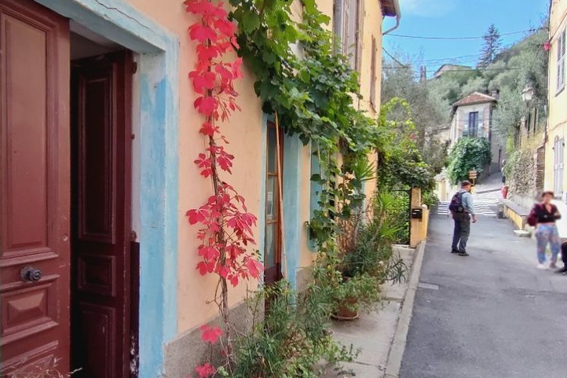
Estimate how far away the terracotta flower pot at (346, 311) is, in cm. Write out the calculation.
Endpoints: (332, 313), (358, 313)
Physical size ≈ 32.5 cm
Size in pixels = 358 - 332 = 26 px
Focal length ≈ 430 px
Depth = focal length * physical size / size in pixels = 430 * 32.5 / 26 = 537.5 cm
